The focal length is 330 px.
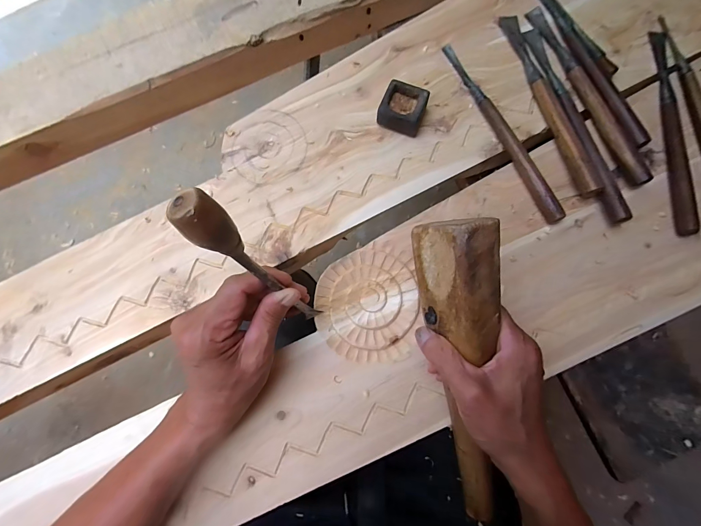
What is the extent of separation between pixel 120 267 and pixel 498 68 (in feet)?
1.641

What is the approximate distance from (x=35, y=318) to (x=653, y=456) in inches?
27.80

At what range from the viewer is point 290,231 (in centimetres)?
37.0

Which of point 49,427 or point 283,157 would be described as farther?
point 49,427

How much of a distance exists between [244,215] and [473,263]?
25.3 centimetres

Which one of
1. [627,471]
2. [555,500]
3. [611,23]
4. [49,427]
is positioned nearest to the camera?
[555,500]

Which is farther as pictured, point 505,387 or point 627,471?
point 627,471

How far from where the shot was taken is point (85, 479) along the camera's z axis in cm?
32.2

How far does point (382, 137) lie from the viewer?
1.288ft

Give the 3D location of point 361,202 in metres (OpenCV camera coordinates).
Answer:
(0.013, -0.067, 0.375)

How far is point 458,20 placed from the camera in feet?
1.404

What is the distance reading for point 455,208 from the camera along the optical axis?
36.8 cm

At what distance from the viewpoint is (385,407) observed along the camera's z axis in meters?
0.330

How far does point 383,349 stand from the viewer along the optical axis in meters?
0.343

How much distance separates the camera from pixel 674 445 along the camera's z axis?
38.8 centimetres

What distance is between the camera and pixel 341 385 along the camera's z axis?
334mm

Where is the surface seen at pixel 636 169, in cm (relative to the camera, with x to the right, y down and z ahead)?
(30.0, -9.8, 35.1)

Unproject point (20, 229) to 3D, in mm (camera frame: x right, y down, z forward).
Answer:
(-1042, -105, 1055)

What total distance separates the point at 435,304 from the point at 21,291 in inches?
17.50

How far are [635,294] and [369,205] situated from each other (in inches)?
11.49

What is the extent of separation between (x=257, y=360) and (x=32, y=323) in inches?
11.25

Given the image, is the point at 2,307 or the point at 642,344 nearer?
the point at 2,307

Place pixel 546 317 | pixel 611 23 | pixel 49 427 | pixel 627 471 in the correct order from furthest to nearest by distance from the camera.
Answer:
pixel 49 427, pixel 611 23, pixel 627 471, pixel 546 317
